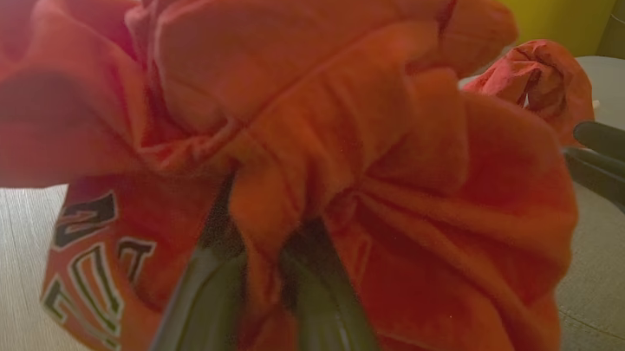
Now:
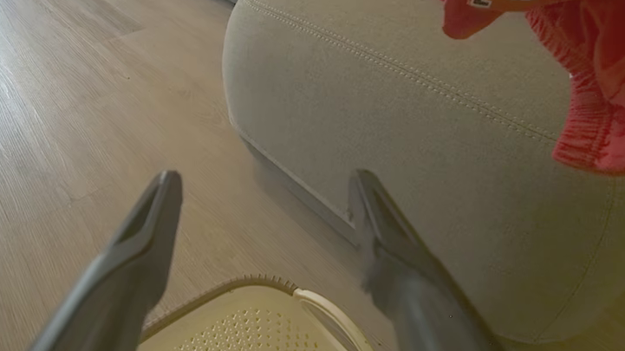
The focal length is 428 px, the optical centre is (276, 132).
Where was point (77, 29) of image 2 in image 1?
hidden
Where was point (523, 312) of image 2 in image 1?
out of view
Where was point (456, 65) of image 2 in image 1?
hidden
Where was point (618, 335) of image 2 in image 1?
out of view
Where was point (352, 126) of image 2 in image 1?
hidden
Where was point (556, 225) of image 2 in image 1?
out of view
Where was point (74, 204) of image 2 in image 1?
hidden
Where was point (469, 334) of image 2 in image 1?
on the gripper
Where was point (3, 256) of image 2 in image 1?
out of view
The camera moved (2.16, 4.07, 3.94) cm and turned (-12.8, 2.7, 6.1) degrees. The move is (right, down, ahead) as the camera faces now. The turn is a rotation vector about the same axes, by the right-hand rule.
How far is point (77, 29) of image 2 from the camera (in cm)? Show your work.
Same point in image 1: hidden, so can't triangulate
Depth ≈ 132.5 cm
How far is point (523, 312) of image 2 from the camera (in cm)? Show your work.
Same point in image 1: out of view, so can't triangulate
Depth ≈ 39.9 cm
